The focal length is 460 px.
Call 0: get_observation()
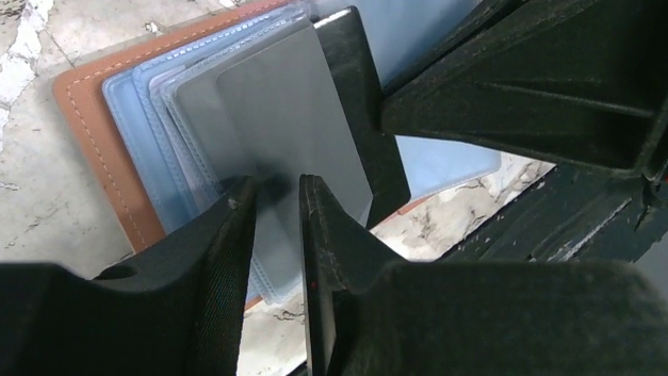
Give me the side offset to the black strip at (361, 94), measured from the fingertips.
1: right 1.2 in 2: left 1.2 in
1
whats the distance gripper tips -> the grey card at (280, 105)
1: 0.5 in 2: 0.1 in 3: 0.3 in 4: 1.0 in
4
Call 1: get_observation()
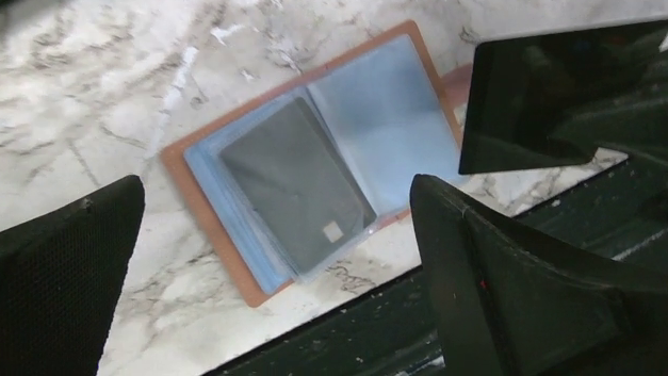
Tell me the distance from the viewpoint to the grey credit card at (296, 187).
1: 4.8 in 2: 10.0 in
2
